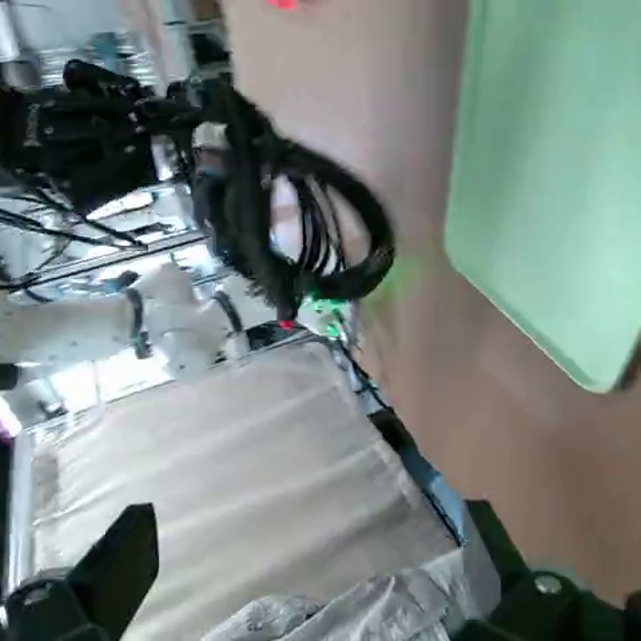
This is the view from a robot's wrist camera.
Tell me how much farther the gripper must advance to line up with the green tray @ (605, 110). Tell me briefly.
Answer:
Looks like 0.242 m.
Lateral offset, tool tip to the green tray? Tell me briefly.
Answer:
For the green tray: 0.200 m to the right.
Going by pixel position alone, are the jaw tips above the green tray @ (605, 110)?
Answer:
No.
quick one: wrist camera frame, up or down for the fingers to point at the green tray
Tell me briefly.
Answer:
Up, in its own frame.
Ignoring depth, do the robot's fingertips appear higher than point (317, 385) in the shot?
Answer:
No.
